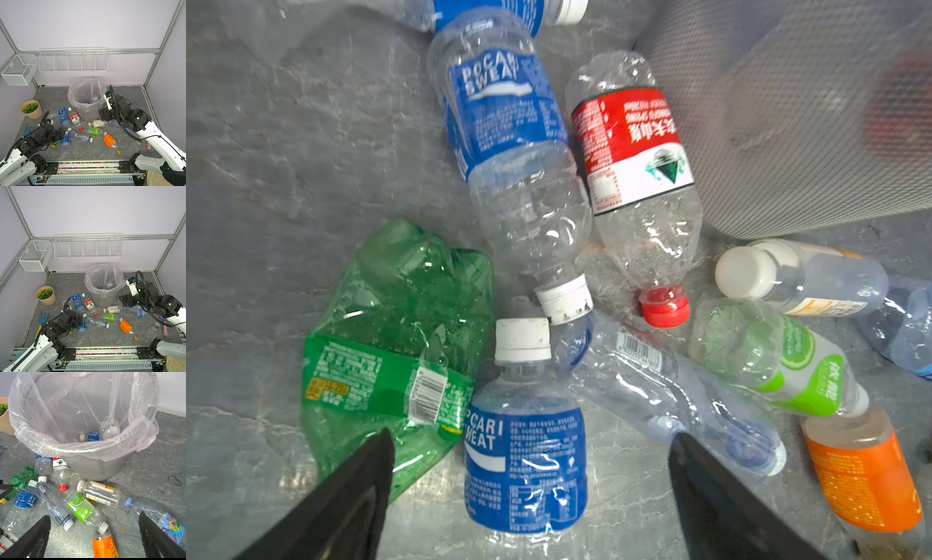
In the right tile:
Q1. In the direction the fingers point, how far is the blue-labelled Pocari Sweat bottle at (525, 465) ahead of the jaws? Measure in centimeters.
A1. Approximately 3.0 cm.

